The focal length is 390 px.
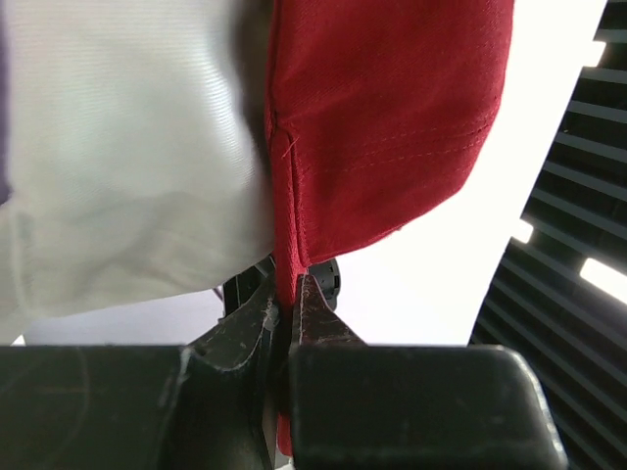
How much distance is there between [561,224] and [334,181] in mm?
2199

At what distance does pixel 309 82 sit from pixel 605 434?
2.332 meters

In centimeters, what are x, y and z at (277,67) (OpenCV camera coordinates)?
(-0.9, -5.2, 11.6)

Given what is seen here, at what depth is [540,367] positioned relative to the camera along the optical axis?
205.2 cm

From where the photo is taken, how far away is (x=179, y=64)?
0.093m

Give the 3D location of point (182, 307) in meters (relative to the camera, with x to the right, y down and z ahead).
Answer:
(-0.212, 0.119, 0.661)

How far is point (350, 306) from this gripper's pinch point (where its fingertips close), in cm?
67.7

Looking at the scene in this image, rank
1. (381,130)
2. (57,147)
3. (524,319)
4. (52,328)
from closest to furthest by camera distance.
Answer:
1. (57,147)
2. (381,130)
3. (52,328)
4. (524,319)

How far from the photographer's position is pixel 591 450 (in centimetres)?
180.0

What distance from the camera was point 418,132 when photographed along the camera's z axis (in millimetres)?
151

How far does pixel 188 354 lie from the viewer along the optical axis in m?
0.038

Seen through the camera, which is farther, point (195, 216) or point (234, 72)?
point (195, 216)

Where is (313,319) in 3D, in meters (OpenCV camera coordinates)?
(0.002, 0.020, 0.096)

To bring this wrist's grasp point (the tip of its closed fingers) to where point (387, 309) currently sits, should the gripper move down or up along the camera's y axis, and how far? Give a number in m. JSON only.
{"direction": "down", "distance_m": 0.141}

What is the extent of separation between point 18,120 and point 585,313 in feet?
7.477

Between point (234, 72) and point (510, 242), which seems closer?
point (234, 72)

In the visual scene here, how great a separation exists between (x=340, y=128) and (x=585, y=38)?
0.827 m

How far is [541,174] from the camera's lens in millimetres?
2052

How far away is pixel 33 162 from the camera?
0.091 m

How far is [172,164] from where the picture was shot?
111mm

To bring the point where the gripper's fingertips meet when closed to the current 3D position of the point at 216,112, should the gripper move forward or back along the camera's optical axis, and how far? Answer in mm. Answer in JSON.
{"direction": "back", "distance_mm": 44}

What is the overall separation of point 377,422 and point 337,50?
12.1 centimetres

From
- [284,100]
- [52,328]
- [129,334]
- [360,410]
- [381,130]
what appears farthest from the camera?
[129,334]

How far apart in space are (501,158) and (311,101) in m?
0.757

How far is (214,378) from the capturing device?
4.4cm

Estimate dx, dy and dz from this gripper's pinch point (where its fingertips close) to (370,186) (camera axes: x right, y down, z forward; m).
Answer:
(0.032, -0.038, 0.010)
